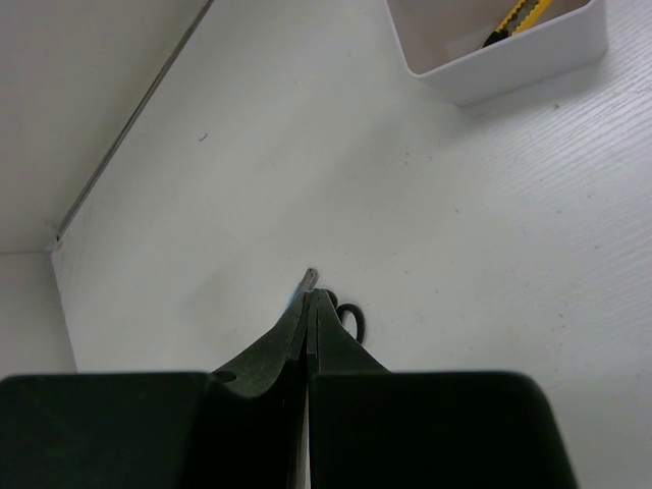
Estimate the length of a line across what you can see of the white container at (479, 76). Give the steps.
Physical span ≈ 11.5 cm
Opposite edges: (400, 52), (603, 52)
Apparent span = 603 - 400 = 203 px
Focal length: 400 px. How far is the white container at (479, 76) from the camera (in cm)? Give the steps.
Depth = focal length * physical span / apparent span = 400 * 11.5 / 203 = 22.7 cm
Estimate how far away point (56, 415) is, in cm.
3.2
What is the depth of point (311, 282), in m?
0.37
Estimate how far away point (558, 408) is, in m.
0.25
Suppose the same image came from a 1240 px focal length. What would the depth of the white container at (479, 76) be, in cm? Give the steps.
Depth = focal length * physical span / apparent span = 1240 * 11.5 / 203 = 70.2 cm
